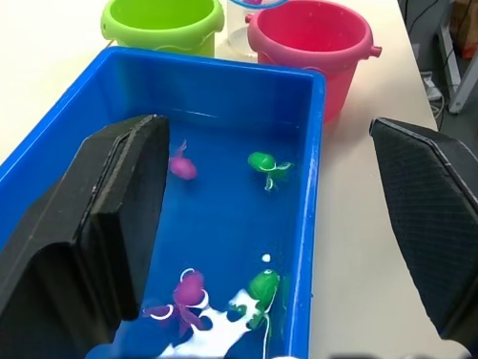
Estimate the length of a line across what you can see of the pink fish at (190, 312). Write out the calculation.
Real span ~ 2.6 cm
Edge pixels: (172, 294), (202, 324)
Span in the image = sqrt((202 - 172)**2 + (324 - 294)**2) = 42 px
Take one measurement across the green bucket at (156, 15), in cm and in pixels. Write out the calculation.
Real span ~ 11.6 cm
Edge pixels: (104, 9), (223, 24)
Span in the image = sqrt((223 - 104)**2 + (24 - 9)**2) = 120 px
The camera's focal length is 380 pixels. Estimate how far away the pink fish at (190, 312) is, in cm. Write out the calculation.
Distance from the camera = focal length * real span / span in the image = 380 * 2.6 / 42 = 23.5 cm
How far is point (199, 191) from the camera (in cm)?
29.4
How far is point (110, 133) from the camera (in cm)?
7.4
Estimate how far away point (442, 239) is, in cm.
6.6
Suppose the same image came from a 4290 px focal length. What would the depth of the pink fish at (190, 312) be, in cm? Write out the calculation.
Distance from the camera = focal length * real span / span in the image = 4290 * 2.6 / 42 = 265.6 cm
